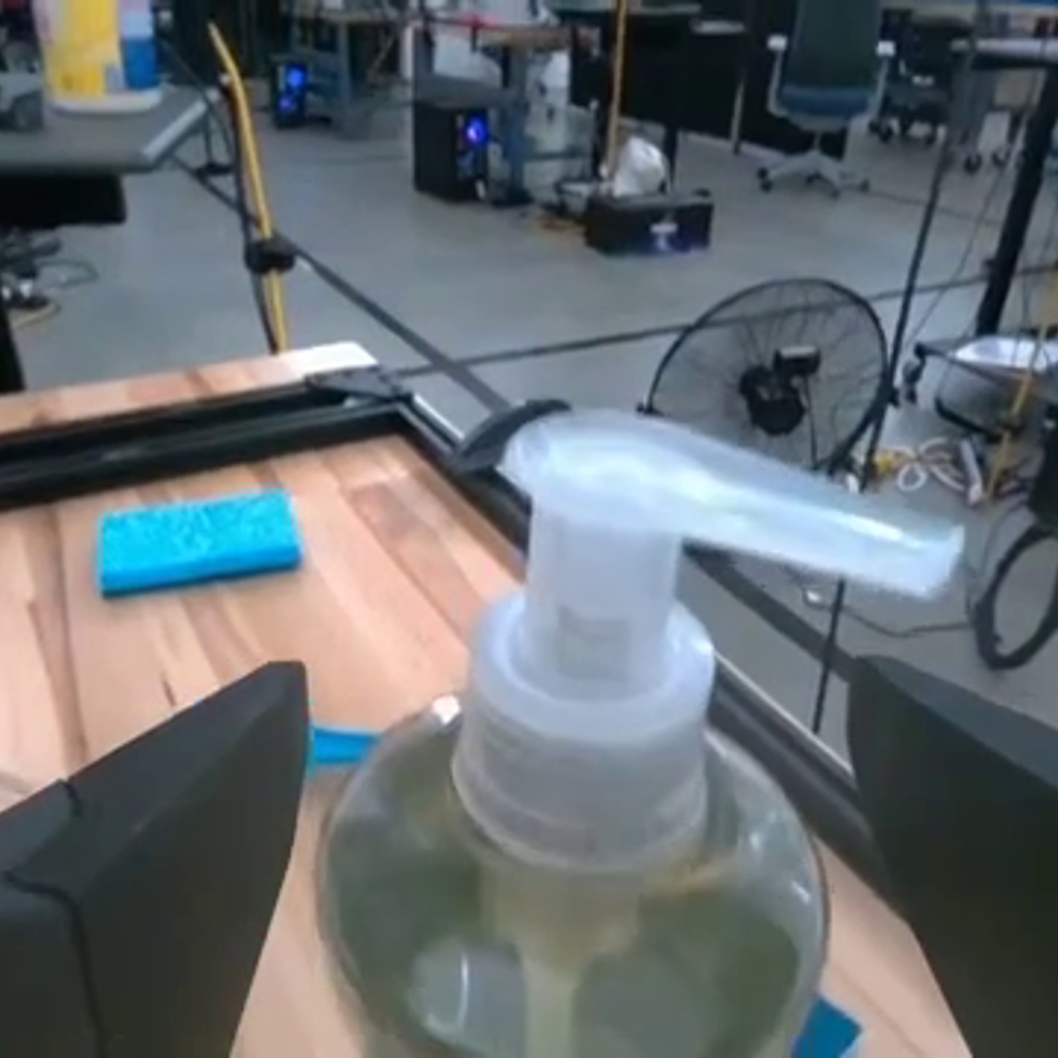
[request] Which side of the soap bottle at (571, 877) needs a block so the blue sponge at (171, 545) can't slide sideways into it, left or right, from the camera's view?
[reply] Left
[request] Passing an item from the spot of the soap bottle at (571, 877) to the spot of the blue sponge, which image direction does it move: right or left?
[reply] Left
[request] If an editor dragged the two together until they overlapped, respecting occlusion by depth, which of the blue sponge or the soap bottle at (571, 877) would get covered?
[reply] The blue sponge
